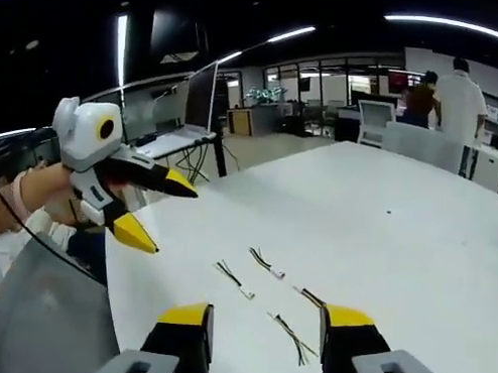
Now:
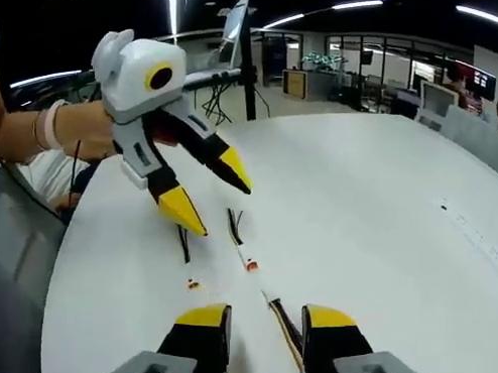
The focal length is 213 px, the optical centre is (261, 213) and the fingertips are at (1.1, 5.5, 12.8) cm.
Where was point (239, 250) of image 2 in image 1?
[271, 270]
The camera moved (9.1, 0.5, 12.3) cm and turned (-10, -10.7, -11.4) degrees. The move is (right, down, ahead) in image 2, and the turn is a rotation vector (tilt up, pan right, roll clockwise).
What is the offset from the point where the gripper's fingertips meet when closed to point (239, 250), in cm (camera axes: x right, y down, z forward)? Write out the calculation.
Match in image 1: (271, 270)
Lens distortion: small
Without the rotation = (271, 270) rotated by (10, 10.7, 11.4) degrees = (303, 237)
Parallax in x = 303 - 239 = 64 px
Pixels from centre = 303 - 261 = 42 px
Depth = (focal length · move right - pixels from centre · move ahead) / parallax = (213 · 9.1 - 42 · 12.3) / 64 = (1938.3 - 516.6) / 64 = 1421.7 / 64 = 22.2 cm
Right of the camera = (x - centre x) · depth / focal length = (239 - 261) · 22.2 / 213 = -2.3 cm
Down from the camera = (y - centre y) · depth / focal length = (250 - 213) · 22.2 / 213 = 3.9 cm
Offset = (right, down, depth) - fingertips = (-2.3, 3.9, 22.2) - (1.1, 5.5, 12.8) = (-3.4, -1.6, 9.4) cm
Would the fingertips close on that exact spot? no
